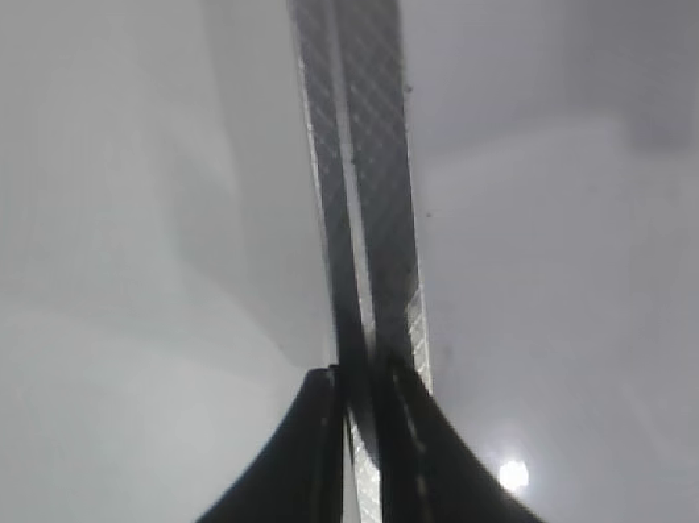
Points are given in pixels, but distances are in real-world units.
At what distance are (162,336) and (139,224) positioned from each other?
29mm

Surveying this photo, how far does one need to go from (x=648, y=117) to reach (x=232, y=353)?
10.8 centimetres

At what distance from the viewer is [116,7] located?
132 mm

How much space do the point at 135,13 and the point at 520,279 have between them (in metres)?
0.10

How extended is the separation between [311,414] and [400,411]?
0.044 ft

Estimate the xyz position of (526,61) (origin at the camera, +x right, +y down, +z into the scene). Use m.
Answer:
(0.036, -0.041, 0.133)

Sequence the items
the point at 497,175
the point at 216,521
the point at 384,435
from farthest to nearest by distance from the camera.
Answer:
the point at 497,175, the point at 384,435, the point at 216,521

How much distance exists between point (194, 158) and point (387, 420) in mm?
75

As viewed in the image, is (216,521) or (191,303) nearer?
(216,521)

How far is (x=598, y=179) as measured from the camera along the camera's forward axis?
14.3 cm

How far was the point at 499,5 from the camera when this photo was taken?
5.10 inches

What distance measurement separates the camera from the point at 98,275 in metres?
0.15

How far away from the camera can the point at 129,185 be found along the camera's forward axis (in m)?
0.14

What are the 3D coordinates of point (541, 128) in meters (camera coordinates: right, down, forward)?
(0.041, -0.028, 0.138)

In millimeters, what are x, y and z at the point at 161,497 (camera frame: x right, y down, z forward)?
(-50, 63, 175)

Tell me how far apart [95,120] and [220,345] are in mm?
59

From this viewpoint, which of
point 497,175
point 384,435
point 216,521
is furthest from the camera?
point 497,175

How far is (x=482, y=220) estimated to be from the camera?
14.7 cm

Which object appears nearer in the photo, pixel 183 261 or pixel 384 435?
pixel 384 435

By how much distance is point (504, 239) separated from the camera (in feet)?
0.49

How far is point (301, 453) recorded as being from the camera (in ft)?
0.29

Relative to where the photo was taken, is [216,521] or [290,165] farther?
[290,165]

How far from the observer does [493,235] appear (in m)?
0.15
